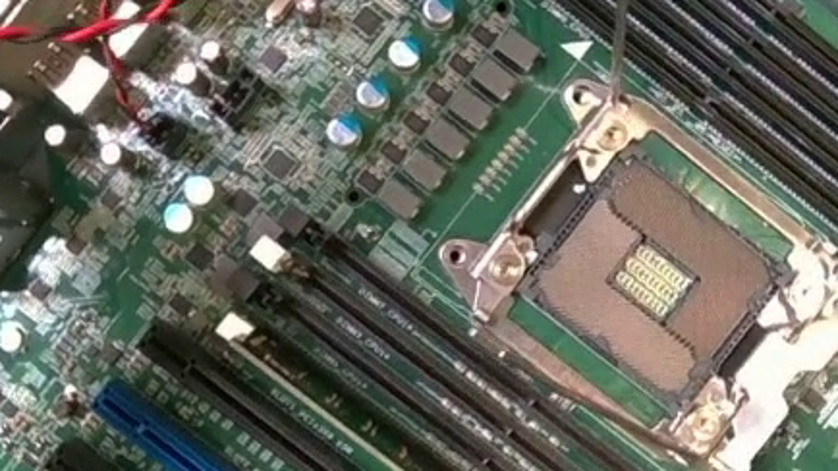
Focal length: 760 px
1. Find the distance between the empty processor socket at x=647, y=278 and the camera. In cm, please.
~21.2 cm
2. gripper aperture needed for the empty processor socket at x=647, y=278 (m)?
~0.059 m
